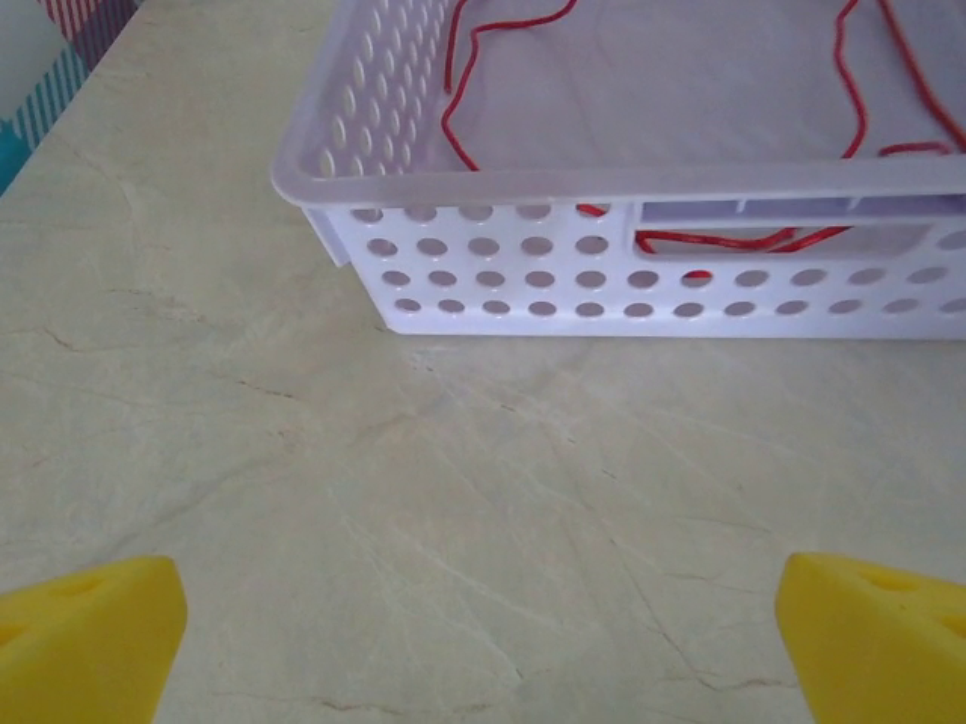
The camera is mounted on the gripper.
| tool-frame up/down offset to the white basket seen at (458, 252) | 3 cm up |
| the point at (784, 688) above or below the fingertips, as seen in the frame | below |
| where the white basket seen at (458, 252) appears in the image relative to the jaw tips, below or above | above |
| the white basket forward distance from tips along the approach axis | 10 cm |
